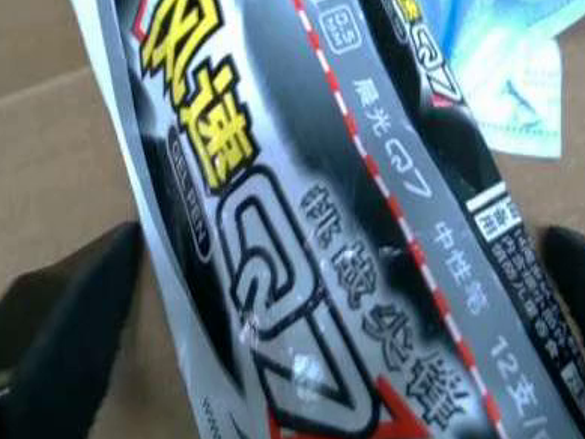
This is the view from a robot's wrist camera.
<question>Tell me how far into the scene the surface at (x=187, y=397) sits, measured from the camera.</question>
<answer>Its depth is about 11.7 centimeters.</answer>
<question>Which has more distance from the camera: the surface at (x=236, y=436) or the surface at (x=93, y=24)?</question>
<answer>The surface at (x=93, y=24), it's more distant.</answer>
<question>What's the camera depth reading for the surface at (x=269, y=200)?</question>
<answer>9.4 centimeters, roughly.</answer>
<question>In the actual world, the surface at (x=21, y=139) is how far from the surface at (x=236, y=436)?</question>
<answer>Roughly 9.4 centimeters.</answer>
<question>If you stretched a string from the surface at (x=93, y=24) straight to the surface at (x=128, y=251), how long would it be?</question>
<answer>~4.8 centimeters</answer>
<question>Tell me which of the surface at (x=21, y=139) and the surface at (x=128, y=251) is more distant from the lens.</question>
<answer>It would be the surface at (x=21, y=139).</answer>
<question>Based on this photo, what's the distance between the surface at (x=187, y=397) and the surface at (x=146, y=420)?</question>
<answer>Estimated: 1.1 centimeters.</answer>
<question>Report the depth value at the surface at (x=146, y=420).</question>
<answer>Roughly 11.6 centimeters.</answer>
